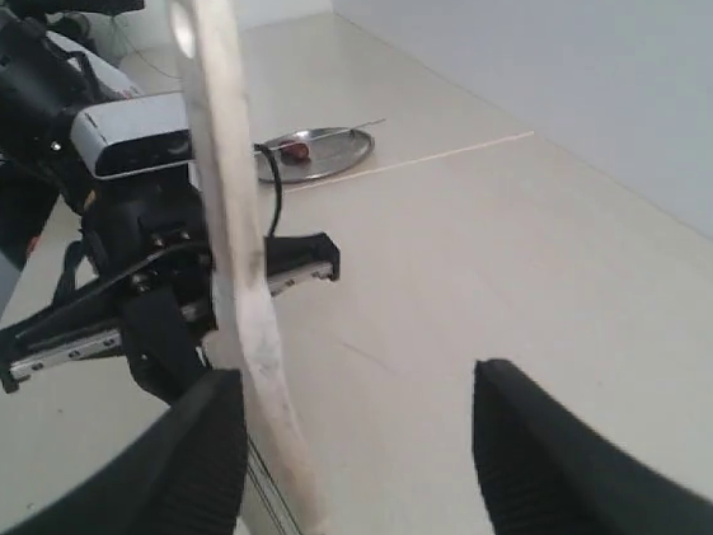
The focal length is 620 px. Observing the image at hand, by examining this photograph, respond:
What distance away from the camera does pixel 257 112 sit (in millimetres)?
1149

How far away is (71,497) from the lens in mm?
77

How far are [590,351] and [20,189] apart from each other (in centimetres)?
109.9

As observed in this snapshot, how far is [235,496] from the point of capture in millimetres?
112

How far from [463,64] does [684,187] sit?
53.4 centimetres

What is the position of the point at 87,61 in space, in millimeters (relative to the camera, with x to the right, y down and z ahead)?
(-170, -130, 390)

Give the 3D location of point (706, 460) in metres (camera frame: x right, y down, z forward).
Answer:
(0.214, 0.118, 0.398)

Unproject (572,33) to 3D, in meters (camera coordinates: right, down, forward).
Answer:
(0.249, -0.270, 0.718)

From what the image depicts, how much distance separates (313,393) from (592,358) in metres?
0.22

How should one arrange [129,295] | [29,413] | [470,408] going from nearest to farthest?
[129,295] → [470,408] → [29,413]

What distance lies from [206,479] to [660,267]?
558 millimetres

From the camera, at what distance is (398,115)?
101.3 centimetres

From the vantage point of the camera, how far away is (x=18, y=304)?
27.29 inches

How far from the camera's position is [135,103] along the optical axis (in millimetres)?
273

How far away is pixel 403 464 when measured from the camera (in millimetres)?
429

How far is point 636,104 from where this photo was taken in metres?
0.64

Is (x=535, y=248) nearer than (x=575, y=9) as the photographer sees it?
Yes

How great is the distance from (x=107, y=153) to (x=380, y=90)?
36.44 inches

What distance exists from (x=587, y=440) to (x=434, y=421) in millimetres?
380

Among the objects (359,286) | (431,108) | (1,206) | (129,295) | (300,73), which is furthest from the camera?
(300,73)

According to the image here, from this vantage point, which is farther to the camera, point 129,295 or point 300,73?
point 300,73

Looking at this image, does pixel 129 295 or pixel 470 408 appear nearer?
pixel 129 295

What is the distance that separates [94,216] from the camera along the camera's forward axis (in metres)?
0.31
